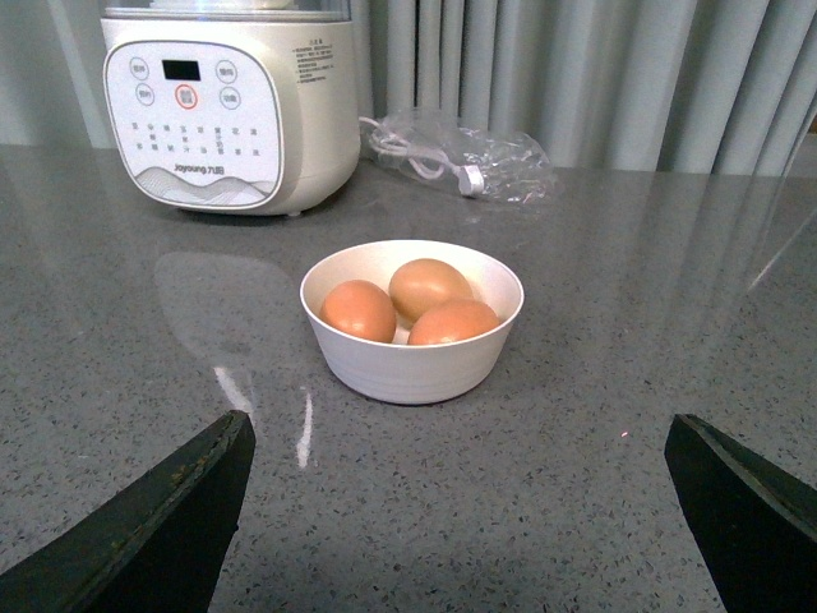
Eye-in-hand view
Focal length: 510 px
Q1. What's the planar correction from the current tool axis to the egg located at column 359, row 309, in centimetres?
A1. 3.5 centimetres left; 6.2 centimetres down

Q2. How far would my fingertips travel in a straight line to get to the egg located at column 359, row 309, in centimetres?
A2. ~17.1 centimetres

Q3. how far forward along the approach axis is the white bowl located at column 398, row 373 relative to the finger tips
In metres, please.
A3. ~0.116 metres

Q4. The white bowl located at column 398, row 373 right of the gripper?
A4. no

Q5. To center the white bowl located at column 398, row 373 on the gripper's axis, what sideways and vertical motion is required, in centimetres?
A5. 1.3 centimetres left; 7.4 centimetres down

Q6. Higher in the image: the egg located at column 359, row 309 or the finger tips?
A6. the egg located at column 359, row 309

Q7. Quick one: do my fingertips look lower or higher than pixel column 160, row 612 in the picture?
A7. higher

